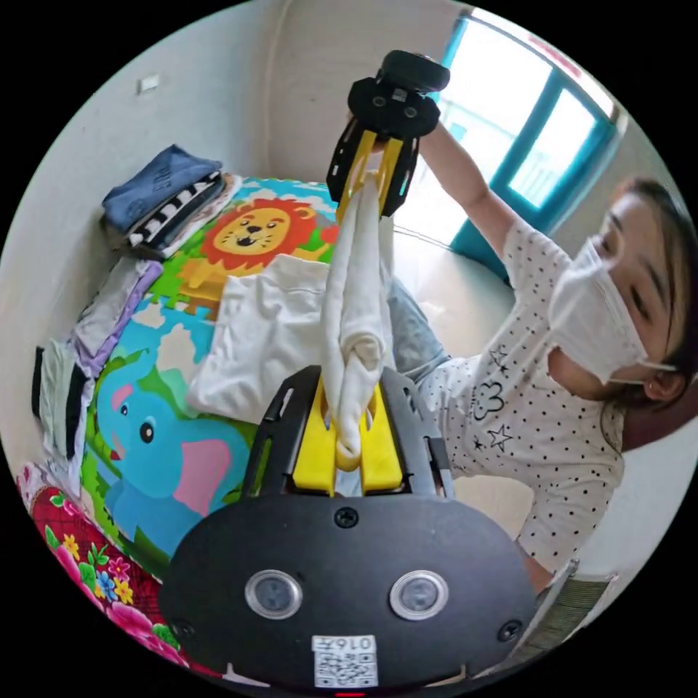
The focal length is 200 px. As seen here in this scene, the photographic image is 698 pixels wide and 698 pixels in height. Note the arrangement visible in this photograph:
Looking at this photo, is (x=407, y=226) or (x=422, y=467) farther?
(x=407, y=226)

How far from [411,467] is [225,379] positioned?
42.7 cm

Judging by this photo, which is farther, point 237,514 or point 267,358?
point 267,358

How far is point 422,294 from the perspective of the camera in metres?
1.738

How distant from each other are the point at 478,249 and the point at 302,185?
2142 millimetres

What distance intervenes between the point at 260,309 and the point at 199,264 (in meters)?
0.382

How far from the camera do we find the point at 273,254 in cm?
58.9

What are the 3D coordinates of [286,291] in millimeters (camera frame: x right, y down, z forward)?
(-162, -159, 477)

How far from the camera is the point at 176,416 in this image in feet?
1.219

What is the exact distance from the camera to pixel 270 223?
2.142 feet

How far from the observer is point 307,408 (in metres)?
0.086

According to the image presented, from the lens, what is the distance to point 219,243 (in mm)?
595

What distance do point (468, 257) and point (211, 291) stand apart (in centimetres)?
264.1

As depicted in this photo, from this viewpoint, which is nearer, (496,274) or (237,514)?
(237,514)

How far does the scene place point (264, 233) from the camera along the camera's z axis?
62.9 cm

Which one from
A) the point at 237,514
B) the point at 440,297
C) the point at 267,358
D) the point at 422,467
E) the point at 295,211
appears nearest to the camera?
the point at 237,514

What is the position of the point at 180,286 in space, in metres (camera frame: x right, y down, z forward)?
(-0.562, -0.230, 0.509)

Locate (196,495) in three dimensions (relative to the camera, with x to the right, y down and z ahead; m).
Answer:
(-0.345, 0.309, 0.311)

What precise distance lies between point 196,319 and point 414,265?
6.333 ft

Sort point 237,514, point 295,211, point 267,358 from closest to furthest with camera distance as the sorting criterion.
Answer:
1. point 237,514
2. point 267,358
3. point 295,211

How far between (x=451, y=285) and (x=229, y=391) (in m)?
2.084

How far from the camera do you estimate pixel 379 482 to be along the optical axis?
60 millimetres

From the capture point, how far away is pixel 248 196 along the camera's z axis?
73.1 cm
